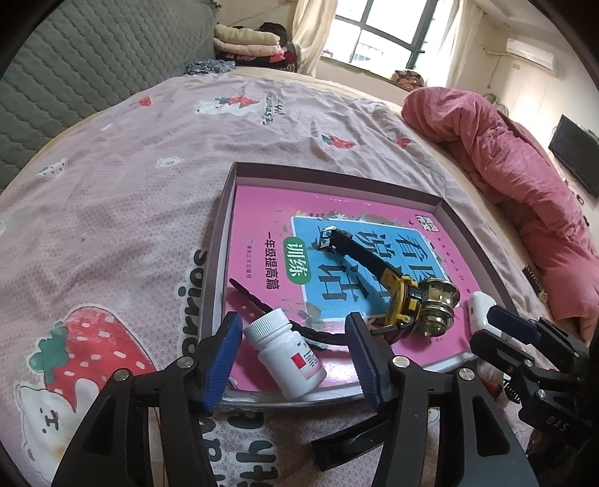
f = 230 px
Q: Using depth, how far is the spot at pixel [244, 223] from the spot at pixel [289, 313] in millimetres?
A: Approximately 96 mm
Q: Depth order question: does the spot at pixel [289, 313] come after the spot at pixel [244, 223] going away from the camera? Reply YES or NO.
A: NO
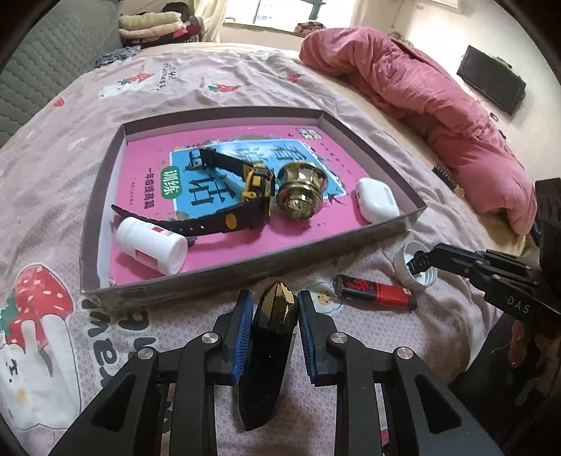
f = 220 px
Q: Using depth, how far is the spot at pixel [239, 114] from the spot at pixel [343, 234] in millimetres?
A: Approximately 226 mm
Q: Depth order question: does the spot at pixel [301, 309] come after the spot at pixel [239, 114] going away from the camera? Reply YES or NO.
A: NO
